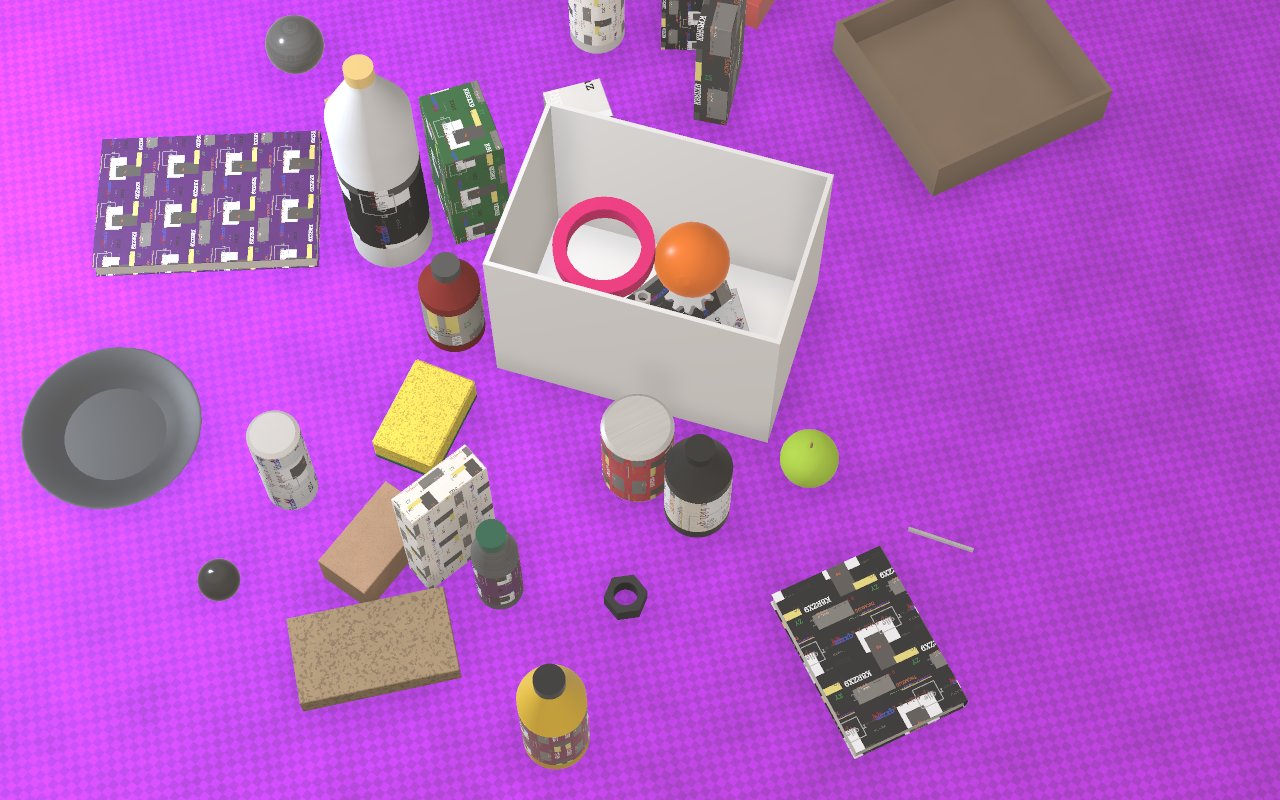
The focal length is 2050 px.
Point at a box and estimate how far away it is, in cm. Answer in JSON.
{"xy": [373, 648], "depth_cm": 202.3}
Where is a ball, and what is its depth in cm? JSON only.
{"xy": [294, 44], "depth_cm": 230.4}
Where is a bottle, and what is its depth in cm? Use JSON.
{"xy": [496, 565], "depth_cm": 197.0}
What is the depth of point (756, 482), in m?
2.129
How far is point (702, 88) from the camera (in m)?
2.271
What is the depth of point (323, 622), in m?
2.035
